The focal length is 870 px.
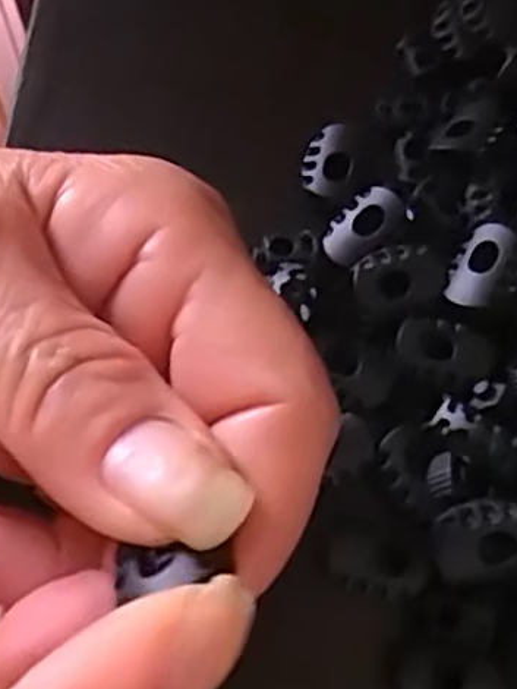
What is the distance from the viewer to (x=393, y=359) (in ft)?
0.644

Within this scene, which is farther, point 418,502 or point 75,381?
point 418,502

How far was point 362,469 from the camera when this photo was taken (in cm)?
19.4

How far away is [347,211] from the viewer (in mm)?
206

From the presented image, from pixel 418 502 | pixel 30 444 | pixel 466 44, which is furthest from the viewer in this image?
pixel 466 44

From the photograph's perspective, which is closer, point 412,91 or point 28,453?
point 28,453

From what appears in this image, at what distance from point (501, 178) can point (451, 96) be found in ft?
0.103

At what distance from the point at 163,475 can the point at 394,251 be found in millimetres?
97

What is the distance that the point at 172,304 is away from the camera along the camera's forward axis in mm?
136

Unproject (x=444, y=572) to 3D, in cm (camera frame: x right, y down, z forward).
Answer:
(3.8, 4.6, 18.4)

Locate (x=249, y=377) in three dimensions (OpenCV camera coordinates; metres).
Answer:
(-0.001, 0.005, 0.133)

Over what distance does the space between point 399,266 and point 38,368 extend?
0.098m

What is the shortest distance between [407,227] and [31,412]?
0.109 metres

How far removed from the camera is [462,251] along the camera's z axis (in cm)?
19.7

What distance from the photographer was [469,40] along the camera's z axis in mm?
219

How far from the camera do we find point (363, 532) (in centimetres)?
19.2

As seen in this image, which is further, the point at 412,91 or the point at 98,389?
the point at 412,91

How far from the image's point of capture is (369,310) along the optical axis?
0.650 feet

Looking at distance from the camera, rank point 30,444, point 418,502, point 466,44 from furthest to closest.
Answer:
1. point 466,44
2. point 418,502
3. point 30,444

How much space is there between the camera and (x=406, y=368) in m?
0.195

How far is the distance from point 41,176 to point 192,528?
0.206ft

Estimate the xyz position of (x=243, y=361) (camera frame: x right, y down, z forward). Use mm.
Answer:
(-2, 2, 134)
